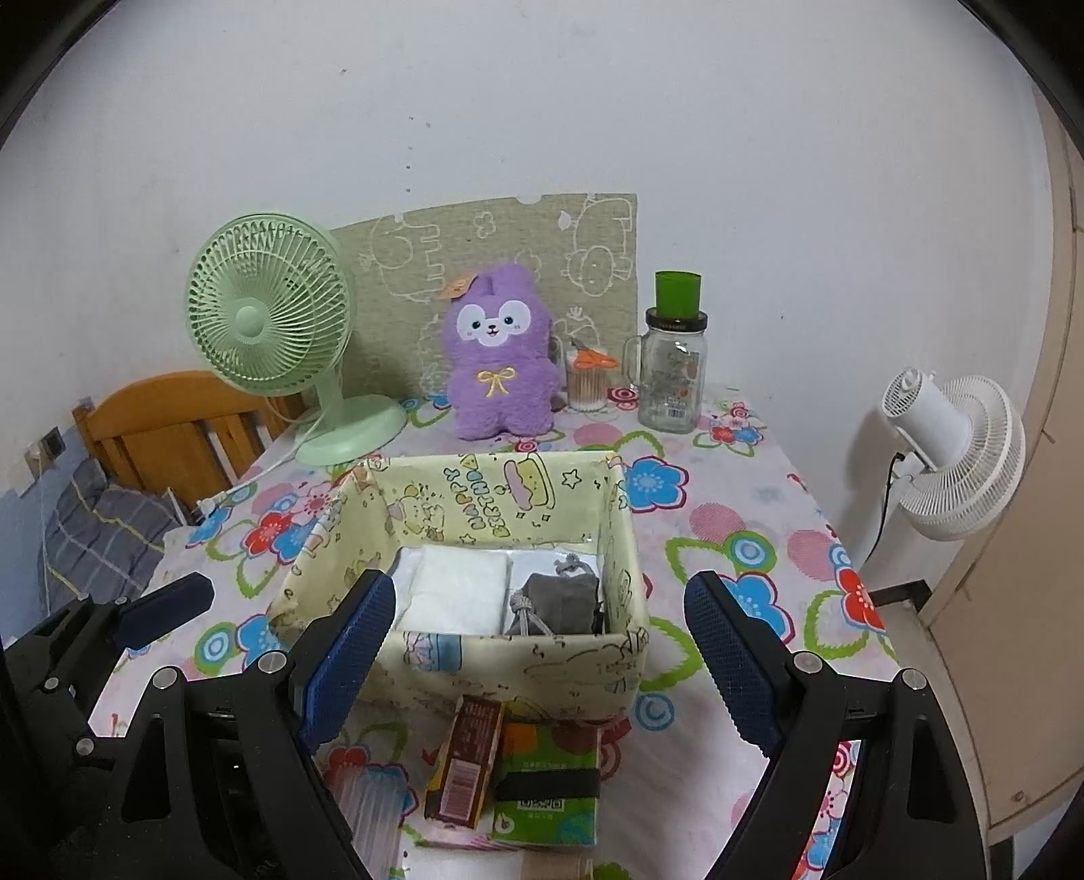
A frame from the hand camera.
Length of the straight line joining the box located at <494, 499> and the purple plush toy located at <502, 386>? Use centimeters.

20.3 cm

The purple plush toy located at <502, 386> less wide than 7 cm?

no

